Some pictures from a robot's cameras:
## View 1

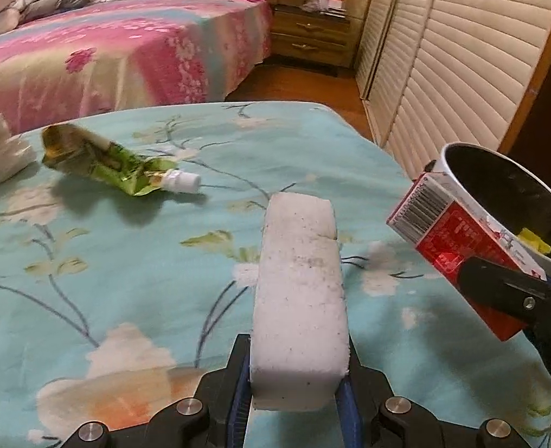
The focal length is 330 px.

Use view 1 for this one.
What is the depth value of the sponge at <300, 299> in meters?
0.104
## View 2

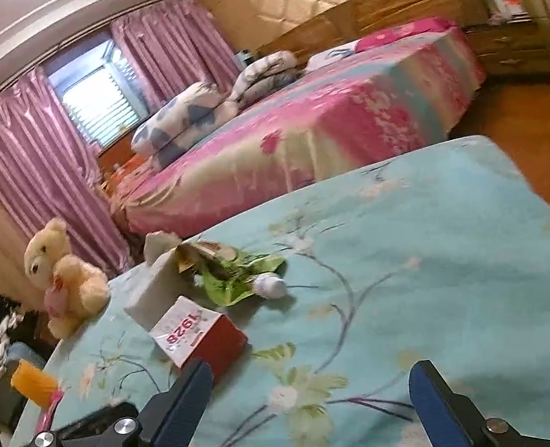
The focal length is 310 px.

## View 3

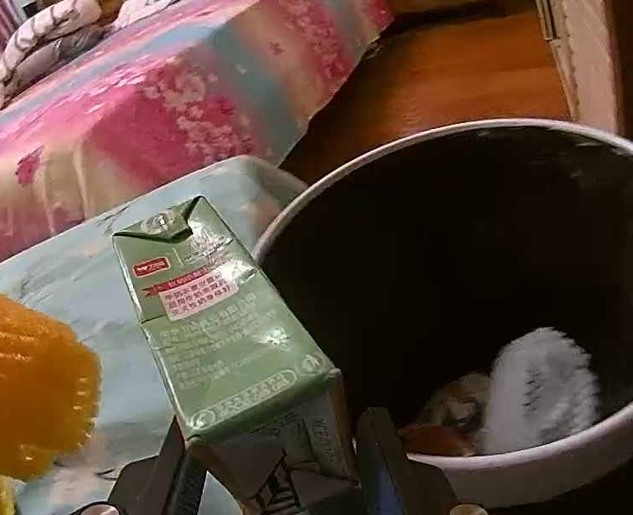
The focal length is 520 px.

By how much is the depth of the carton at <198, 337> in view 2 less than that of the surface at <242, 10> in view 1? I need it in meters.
1.142
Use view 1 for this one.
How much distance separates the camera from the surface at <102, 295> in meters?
0.185
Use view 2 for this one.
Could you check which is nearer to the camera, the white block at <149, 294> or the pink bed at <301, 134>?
white block
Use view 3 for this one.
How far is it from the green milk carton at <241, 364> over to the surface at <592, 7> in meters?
0.680
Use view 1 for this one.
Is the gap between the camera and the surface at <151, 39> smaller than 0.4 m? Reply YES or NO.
NO.
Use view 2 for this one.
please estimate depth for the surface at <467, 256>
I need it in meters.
0.152
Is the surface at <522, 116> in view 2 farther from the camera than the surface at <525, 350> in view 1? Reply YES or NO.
YES.
